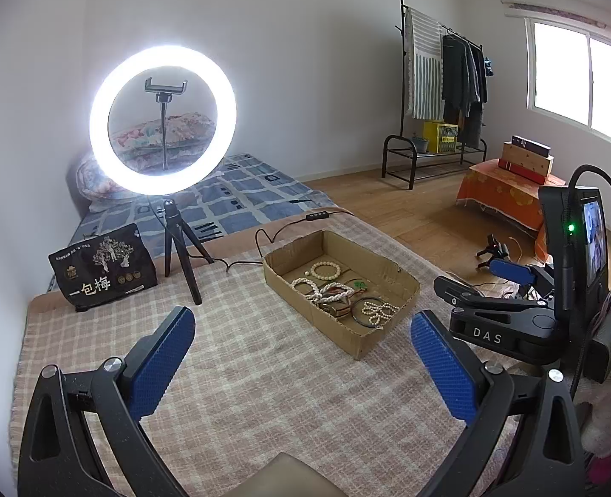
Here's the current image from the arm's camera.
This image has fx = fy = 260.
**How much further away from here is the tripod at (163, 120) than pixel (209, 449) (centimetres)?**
Around 10.3 cm

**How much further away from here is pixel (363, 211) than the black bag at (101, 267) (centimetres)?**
Around 111.9 cm

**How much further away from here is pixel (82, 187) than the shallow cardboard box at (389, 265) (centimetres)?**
Around 32.1 cm

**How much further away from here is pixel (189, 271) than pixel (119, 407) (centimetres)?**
Around 42.4 cm

